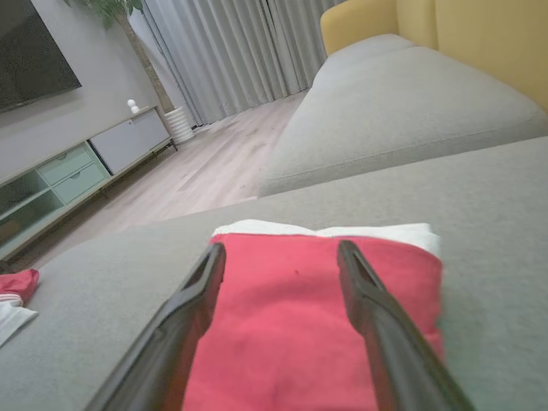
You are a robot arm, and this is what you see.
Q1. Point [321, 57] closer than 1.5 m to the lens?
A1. No

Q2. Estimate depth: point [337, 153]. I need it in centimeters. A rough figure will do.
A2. 55 cm

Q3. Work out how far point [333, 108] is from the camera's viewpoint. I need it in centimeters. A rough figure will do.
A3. 75 cm

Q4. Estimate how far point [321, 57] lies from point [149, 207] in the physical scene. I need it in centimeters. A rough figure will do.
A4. 263 cm

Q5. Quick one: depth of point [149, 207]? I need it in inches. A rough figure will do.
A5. 72 in

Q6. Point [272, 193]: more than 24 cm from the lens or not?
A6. Yes

